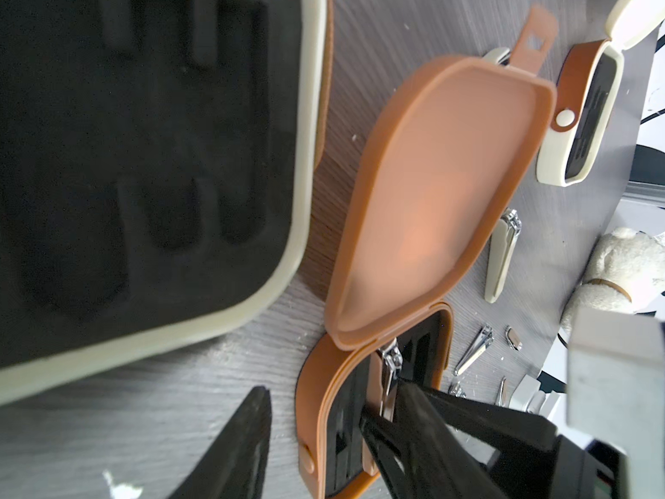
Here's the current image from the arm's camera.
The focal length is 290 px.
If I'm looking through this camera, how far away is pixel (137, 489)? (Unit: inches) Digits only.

3.9

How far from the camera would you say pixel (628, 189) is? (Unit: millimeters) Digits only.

708

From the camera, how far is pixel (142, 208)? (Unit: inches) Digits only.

2.6

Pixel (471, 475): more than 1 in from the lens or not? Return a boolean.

True

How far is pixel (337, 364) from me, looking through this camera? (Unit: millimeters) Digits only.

123

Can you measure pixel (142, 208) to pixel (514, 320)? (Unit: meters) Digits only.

0.421

